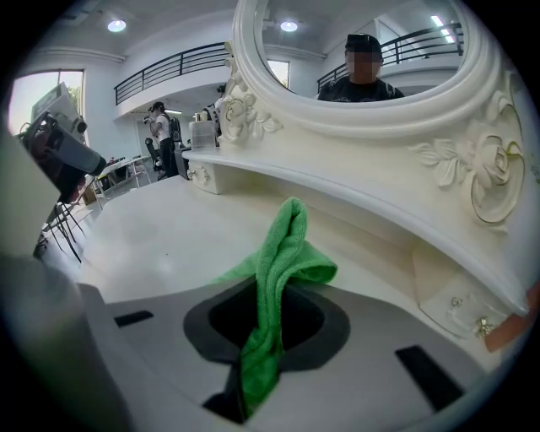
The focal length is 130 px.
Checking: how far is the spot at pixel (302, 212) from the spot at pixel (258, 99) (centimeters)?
28 cm

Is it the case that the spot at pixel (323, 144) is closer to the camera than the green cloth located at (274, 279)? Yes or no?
No

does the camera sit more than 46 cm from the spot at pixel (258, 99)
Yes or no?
No

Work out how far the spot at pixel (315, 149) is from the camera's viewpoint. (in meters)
0.20 m

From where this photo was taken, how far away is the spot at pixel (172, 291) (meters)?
0.10 m

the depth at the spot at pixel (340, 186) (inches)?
4 in

